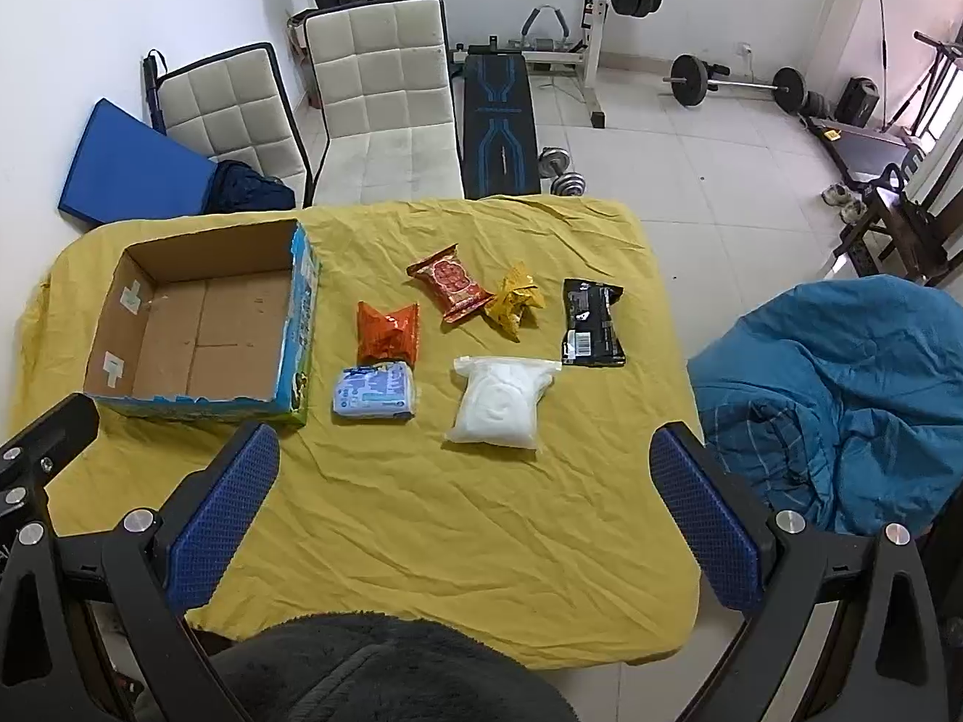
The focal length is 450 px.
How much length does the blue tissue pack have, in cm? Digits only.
10.3
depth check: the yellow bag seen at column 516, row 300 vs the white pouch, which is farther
yellow bag
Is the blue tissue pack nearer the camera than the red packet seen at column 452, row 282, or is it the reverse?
blue tissue pack
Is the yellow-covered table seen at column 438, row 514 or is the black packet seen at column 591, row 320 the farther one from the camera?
black packet
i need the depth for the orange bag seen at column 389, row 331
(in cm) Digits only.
57.6
